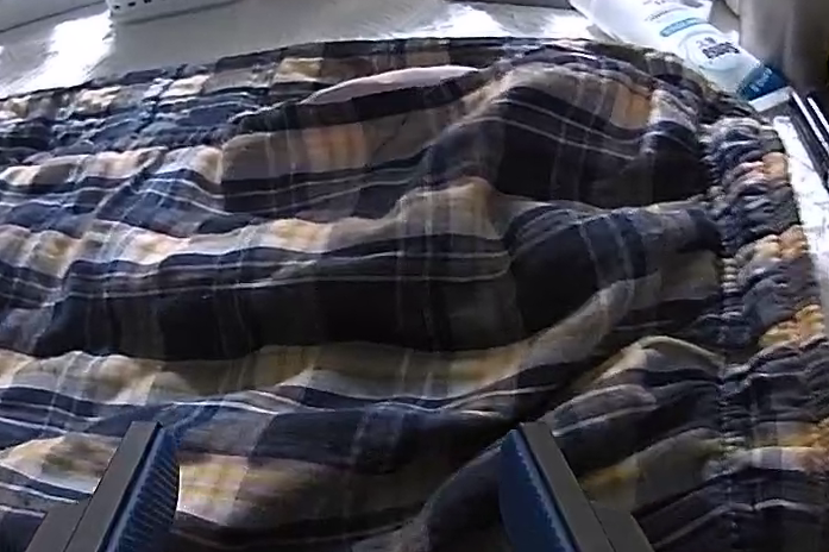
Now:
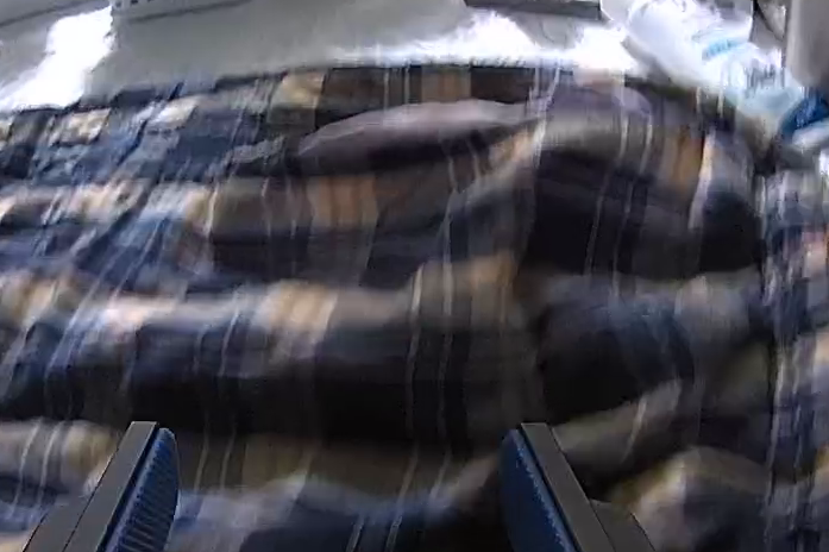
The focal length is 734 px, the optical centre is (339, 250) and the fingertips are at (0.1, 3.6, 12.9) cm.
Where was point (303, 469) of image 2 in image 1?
[309, 368]
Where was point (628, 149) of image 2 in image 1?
[585, 92]
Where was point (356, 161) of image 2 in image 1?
[346, 110]
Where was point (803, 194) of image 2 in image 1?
[743, 132]
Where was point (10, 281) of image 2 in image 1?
[46, 237]
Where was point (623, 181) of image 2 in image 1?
[582, 119]
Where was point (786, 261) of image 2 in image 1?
[730, 183]
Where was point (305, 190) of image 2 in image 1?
[303, 138]
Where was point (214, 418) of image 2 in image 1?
[230, 335]
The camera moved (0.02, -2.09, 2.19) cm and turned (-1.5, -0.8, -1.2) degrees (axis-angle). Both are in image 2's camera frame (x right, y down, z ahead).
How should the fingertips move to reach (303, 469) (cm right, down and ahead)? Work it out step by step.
Match in image 1: (309, 368)
Lens distortion: small
With the camera's turn undone = (309, 368) rotated by (1.5, 0.8, 1.2) degrees = (317, 348)
Shift in y = 348 − 469 = -121 px
Pixels from centre = 348 − 250 = 98 px
Depth = (focal length × move down − pixels from centre × move ahead) ÷ shift = (734 × (-2.09) − 98 × 2.19) ÷ (-121) = (-1534.06 − 214.62) ÷ (-121) = -1748.68 ÷ (-121) = 14.5 cm
Right of the camera = (x − centre x) × depth ÷ focal length = (303 − 339) × 14.5 ÷ 734 = -0.7 cm
Down from the camera = (y − centre y) × depth ÷ focal length = (469 − 250) × 14.5 ÷ 734 = 4.3 cm
From the fingertips = (right, down, depth) − fingertips = (-0.7, 4.3, 14.5) − (0.1, 3.6, 12.9) = (-0.8, 0.7, 1.6) cm
Would the fingertips close on that exact spot? maybe
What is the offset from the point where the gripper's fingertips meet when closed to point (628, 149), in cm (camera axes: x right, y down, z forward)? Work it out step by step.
Match in image 1: (585, 92)
Lens distortion: noticeable, but triangulation still works here
With the camera's turn undone = (585, 92) rotated by (1.5, 0.8, 1.2) degrees = (601, 76)
Shift in y = 76 − 149 = -73 px
Pixels from centre = 76 − 250 = -174 px
Depth = (focal length × move down − pixels from centre × move ahead) ÷ shift = (734 × (-2.09) − (-174) × 2.19) ÷ (-73) = (-1534.06 − (-381.06)) ÷ (-73) = -1153 ÷ (-73) = 15.8 cm
Right of the camera ≈ 6.6 cm
Down from the camera ≈ -2.3 cm
From the fingertips = (right, down, depth) − fingertips = (6.6, -2.3, 15.8) − (0.1, 3.6, 12.9) = (6.5, -5.9, 2.9) cm
Would the fingertips close on that exact spot? no
